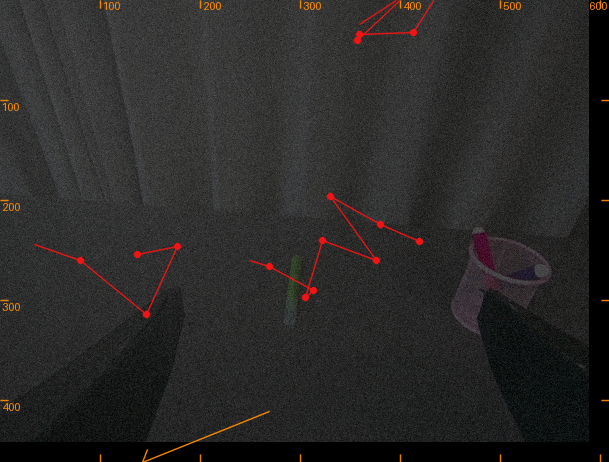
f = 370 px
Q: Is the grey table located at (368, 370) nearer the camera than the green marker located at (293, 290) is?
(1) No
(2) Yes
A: (2)
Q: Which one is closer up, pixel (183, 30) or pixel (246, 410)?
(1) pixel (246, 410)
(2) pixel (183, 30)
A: (1)
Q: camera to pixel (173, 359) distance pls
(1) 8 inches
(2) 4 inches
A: (2)
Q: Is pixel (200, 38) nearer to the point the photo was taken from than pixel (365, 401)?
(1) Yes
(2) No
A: (2)
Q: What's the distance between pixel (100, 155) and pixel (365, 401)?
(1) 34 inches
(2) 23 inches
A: (2)
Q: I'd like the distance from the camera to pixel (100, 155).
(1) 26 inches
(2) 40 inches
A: (1)
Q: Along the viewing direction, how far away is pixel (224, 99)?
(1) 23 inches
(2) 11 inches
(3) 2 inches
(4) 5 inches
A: (1)
